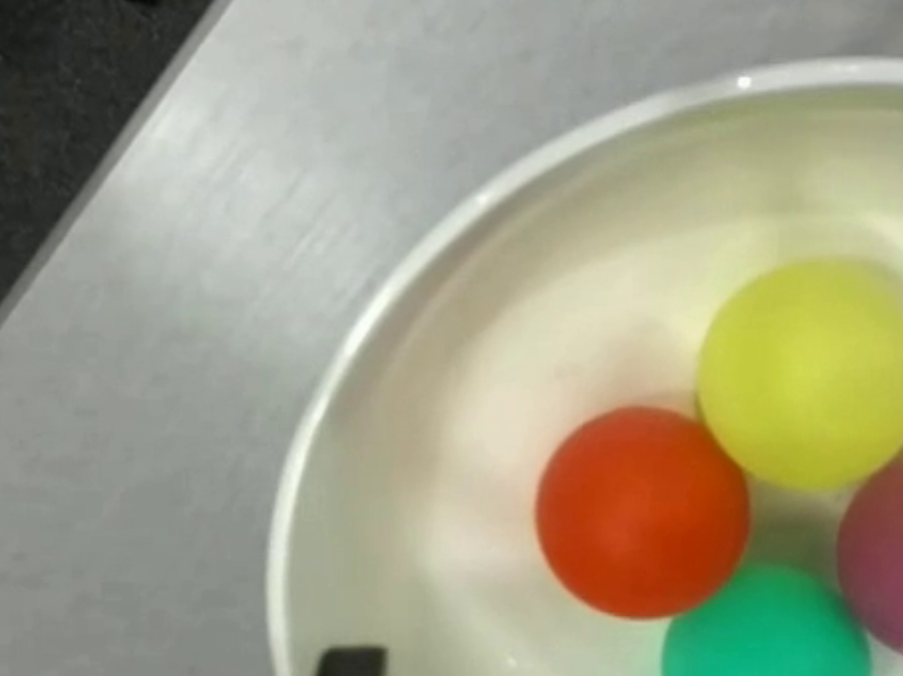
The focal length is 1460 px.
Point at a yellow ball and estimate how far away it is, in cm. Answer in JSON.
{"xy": [812, 372], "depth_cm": 24.4}
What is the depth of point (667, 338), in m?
0.272
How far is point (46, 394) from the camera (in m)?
0.304
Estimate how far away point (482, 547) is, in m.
0.286
